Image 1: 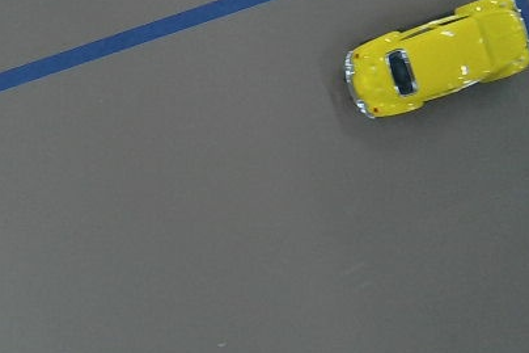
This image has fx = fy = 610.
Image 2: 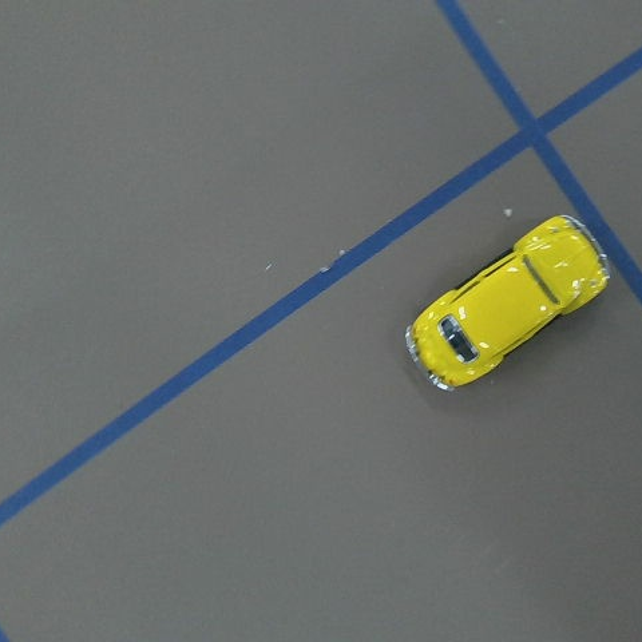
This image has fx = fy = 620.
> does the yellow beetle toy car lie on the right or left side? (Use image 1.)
right
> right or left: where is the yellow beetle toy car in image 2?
right
